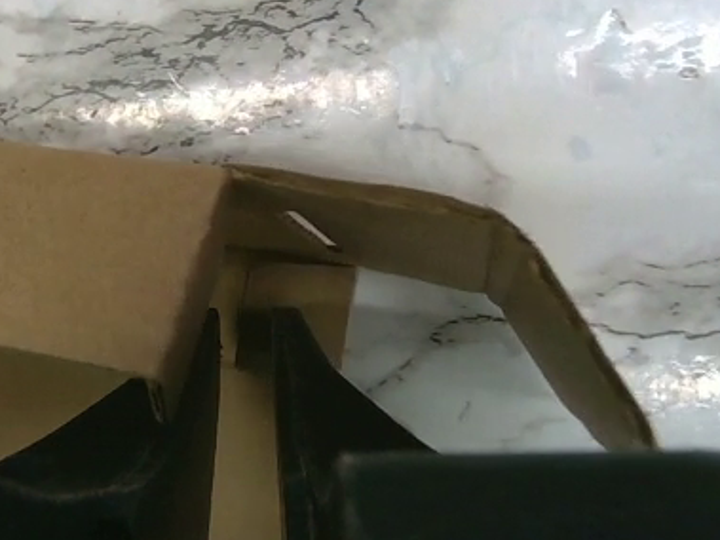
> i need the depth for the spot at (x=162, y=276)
7.7 centimeters
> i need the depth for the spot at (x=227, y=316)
16.2 centimeters
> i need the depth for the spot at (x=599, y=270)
14.8 centimeters
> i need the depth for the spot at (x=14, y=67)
16.4 centimeters
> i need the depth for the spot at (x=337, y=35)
14.9 centimeters
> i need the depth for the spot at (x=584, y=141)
14.4 centimeters
